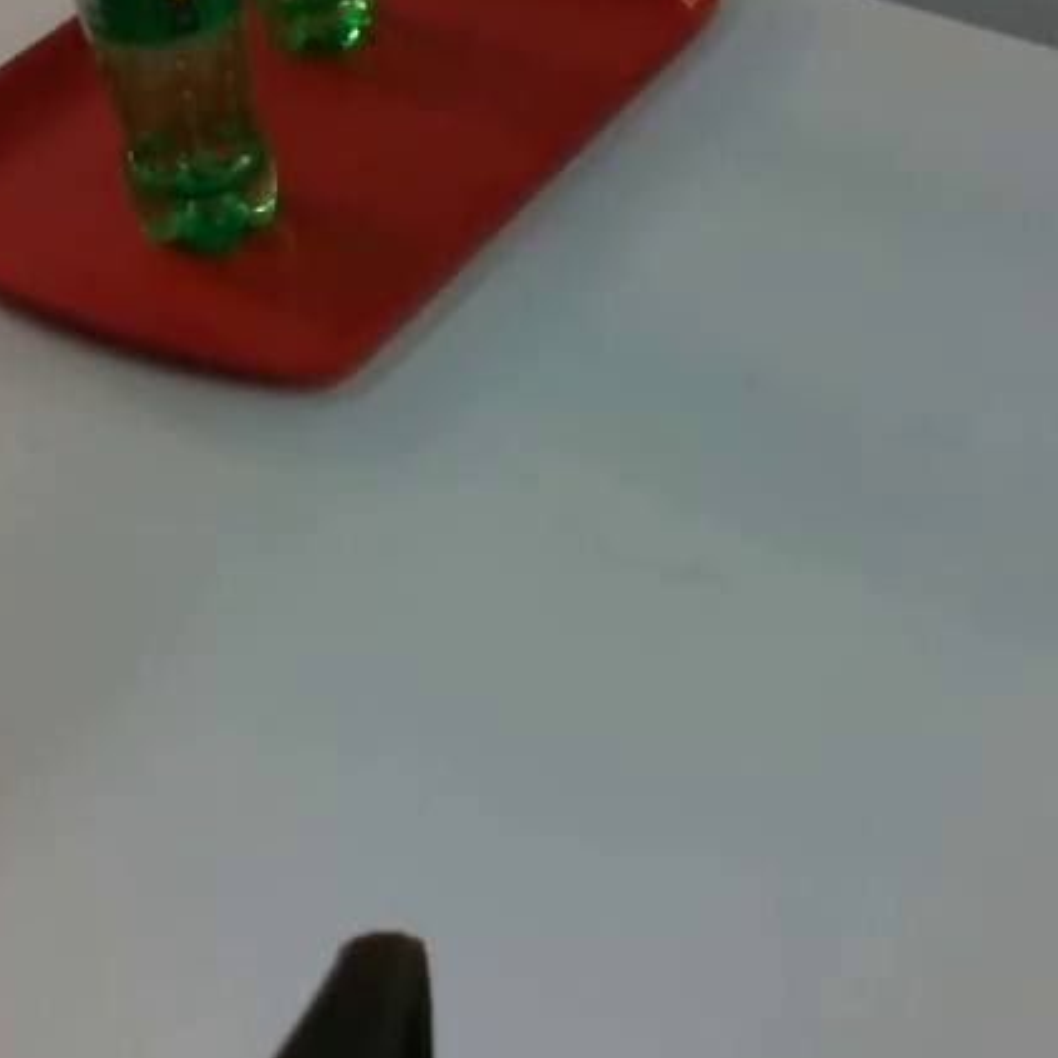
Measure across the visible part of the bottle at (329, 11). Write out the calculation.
Actual span ≈ 5.2 cm
Edge pixels: (260, 11), (371, 11)
Apparent span = 371 − 260 = 111 px
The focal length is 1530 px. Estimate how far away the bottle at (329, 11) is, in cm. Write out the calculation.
Distance from the camera = focal length × actual span / apparent span = 1530 × 5.2 / 111 = 71.7 cm
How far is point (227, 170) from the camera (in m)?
0.626
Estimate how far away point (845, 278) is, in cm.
61.9
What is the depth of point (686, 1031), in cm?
41.6
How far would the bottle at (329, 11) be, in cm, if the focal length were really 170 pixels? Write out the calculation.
Distance from the camera = focal length × actual span / apparent span = 170 × 5.2 / 111 = 8.0 cm
